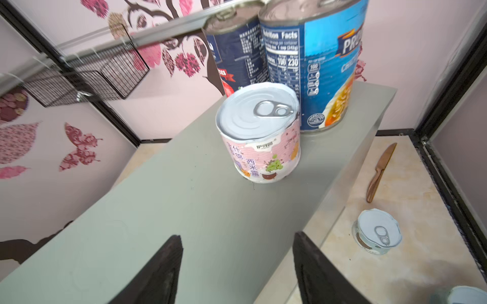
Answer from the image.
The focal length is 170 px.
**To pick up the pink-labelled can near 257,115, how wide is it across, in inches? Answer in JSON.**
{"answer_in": 2.6}

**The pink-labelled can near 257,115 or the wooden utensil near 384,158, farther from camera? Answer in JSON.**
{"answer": "wooden utensil"}

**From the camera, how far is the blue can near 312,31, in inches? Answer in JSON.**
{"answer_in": 4.8}

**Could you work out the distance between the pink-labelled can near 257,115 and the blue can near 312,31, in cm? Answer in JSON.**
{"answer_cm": 6.8}

